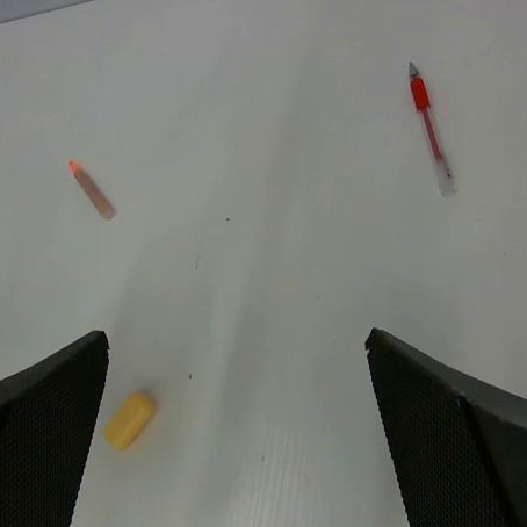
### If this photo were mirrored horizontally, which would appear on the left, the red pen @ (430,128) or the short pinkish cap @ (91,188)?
The red pen

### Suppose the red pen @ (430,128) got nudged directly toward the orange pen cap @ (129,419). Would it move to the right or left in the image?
Left

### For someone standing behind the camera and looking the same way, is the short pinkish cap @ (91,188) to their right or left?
Left

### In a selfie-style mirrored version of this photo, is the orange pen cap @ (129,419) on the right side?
Yes

